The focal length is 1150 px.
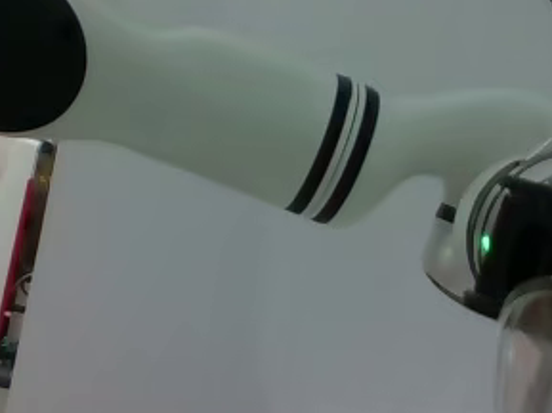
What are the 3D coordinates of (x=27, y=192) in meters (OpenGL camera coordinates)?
(-0.444, 0.027, -2.101)

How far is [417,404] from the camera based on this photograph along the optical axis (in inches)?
29.42

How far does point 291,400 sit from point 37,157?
4.682ft

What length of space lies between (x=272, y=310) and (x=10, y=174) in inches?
58.34

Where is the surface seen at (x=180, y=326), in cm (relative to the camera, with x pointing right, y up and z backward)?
(-6.2, -7.7, -76.7)

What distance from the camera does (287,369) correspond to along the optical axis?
0.759 metres

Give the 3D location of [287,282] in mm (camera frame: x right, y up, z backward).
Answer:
(7, -48, -750)

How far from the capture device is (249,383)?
2.510ft

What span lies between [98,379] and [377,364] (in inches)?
7.29

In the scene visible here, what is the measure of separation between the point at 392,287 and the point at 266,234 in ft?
0.287

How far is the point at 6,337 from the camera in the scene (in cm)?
209.1

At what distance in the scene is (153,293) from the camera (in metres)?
0.767

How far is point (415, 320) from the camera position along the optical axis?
2.424ft

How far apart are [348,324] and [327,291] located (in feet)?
0.081

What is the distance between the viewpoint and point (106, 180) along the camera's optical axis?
761 millimetres

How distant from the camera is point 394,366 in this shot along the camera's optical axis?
2.448 ft

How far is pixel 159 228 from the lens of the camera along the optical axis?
759 millimetres

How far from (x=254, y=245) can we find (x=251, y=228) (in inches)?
0.45
